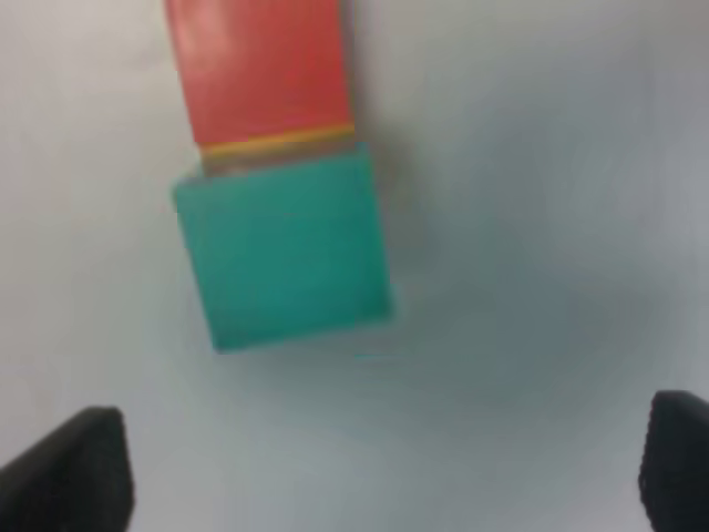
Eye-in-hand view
[request] The green block at (284, 243) narrower than 58 mm? Answer in JSON.
[reply] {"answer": true}
[request] Using the green block at (284, 243) as the origin, is the red block at (259, 61) up or down along the image's vertical axis? Answer in JSON.
[reply] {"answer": "up"}
